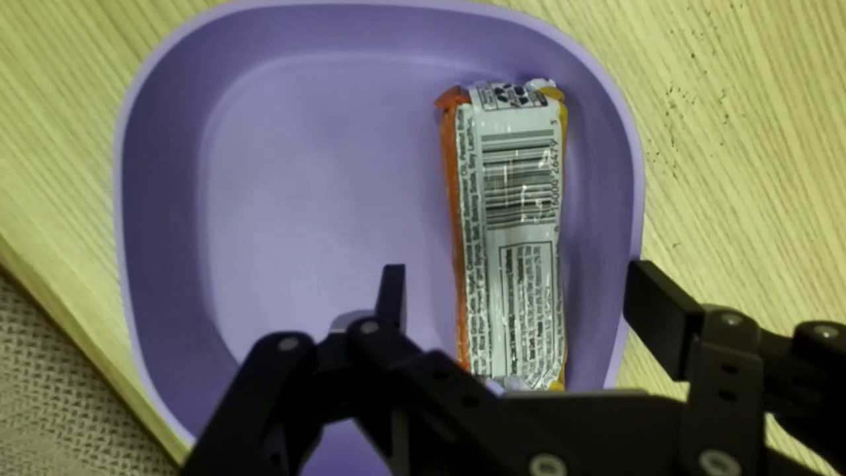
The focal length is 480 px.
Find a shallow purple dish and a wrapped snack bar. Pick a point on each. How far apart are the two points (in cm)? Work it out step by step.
Shallow purple dish: pixel (297, 185), depth ≈ 19.5 cm
Wrapped snack bar: pixel (509, 199), depth ≈ 16.2 cm
Offset in the image plane ≈ 8.0 cm
Depth offset = 19.5 - 16.2 = 3.3 cm
Distance = √(offset in the image plane² + depth offset²) = √(8.0² + 3.3²) = 8.7 cm
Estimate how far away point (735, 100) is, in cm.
18.3
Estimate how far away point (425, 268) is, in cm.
20.1
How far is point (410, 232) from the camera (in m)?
0.198
